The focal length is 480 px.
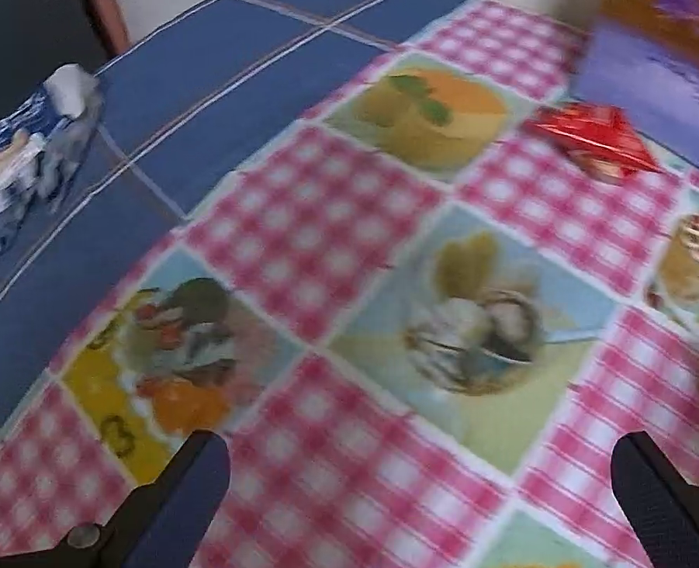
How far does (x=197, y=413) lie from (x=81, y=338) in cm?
10.5

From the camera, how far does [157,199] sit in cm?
32.1

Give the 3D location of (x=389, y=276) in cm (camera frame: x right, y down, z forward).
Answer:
(2.2, -0.4, 26.1)

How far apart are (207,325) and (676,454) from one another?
0.856 feet

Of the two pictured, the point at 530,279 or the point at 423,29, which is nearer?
the point at 530,279

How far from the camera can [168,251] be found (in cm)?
29.4

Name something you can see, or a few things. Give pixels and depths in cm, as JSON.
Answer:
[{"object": "worktop", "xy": [342, 251], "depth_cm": 27.4}, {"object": "red candy wrapper", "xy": [598, 138], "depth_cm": 23.2}]

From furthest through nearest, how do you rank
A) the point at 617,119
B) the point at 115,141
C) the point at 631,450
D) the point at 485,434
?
the point at 115,141, the point at 617,119, the point at 485,434, the point at 631,450

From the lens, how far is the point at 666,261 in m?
0.24

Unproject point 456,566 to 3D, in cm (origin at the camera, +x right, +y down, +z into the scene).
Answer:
(4.4, 12.5, 18.1)

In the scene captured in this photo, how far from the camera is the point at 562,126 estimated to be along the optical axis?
24.0cm

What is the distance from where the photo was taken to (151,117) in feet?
1.24

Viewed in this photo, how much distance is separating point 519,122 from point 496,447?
0.23 meters

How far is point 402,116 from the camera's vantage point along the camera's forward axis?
1.071ft

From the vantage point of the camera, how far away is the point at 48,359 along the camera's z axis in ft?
0.88

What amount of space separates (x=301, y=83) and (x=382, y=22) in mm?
116

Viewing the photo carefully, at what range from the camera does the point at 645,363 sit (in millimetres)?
212

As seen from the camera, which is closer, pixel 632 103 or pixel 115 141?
pixel 632 103
